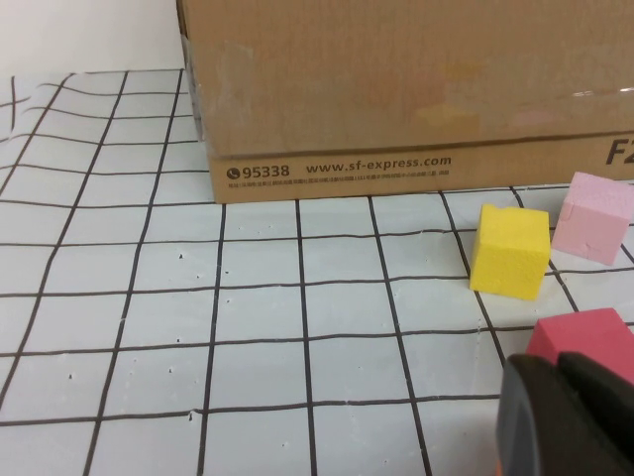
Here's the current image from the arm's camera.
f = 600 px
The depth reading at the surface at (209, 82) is 346 millimeters.
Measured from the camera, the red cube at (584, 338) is 274 millimeters away.
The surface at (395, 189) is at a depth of 419 millimeters.
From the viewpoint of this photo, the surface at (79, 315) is 337 millimeters away.
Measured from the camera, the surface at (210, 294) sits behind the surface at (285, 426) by 66 millimeters.
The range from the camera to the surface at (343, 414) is 289 millimeters.
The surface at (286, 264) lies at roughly 370 millimeters from the camera.
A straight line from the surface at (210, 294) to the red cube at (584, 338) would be 199 millimeters long.
